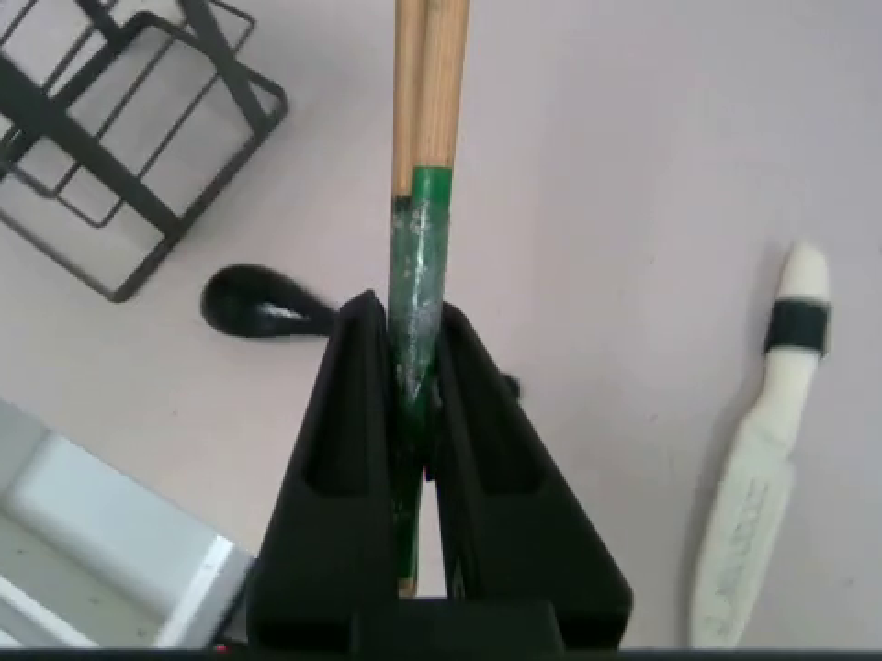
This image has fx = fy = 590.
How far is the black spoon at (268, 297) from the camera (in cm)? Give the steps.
Real span ≈ 3.5 cm
Edge pixels: (268, 268), (268, 336)
Span in the image = 336 - 268 = 68 px
Depth = focal length · real span / span in the image = 590 · 3.5 / 68 = 30.4 cm
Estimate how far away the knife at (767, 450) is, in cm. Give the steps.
Real span ≈ 2.6 cm
Edge pixels: (734, 440), (788, 457)
Span in the image = √((788 - 734)² + (457 - 440)²) = 57 px
Depth = focal length · real span / span in the image = 590 · 2.6 / 57 = 26.9 cm
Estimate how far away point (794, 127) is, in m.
0.34
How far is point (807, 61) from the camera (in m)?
0.35
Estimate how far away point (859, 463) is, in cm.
27.8
